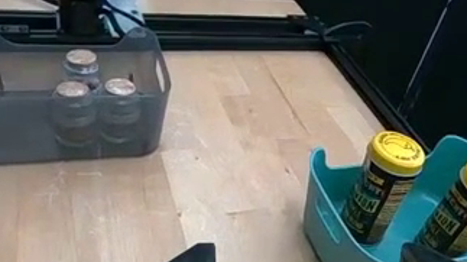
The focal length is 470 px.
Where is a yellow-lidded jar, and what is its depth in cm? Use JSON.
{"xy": [393, 164], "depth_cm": 39.4}
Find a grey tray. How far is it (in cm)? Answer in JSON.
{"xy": [5, 74], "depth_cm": 51.3}
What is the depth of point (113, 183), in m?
0.461
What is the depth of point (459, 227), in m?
0.422
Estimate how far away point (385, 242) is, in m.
0.471
